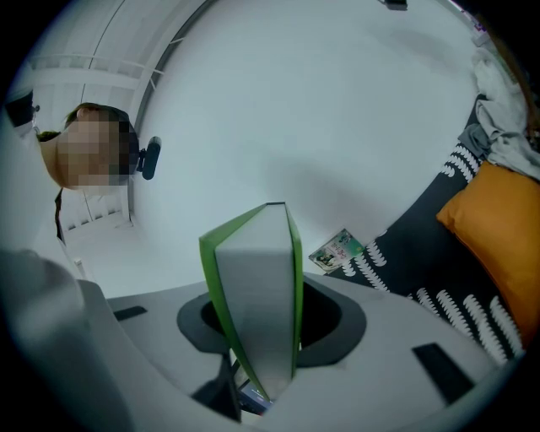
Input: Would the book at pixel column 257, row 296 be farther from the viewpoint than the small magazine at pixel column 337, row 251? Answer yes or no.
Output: no
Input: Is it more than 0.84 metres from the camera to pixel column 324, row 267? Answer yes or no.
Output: no
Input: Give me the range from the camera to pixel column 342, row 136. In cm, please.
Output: about 39.3 centimetres
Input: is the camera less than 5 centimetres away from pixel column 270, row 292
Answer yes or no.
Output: no
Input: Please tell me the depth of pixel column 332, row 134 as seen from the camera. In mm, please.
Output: about 405 millimetres
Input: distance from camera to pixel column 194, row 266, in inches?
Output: about 37.7 inches
